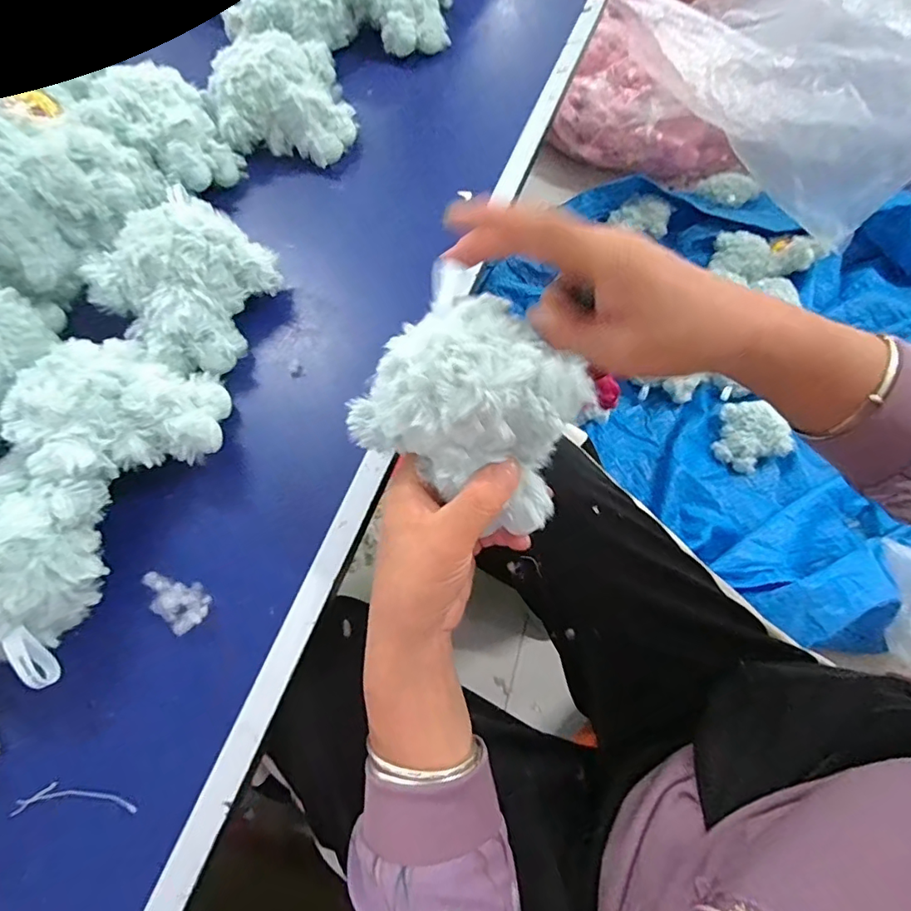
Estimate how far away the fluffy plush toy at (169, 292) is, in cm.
39.8
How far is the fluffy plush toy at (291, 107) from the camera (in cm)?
48.3
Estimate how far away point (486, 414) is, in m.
0.247
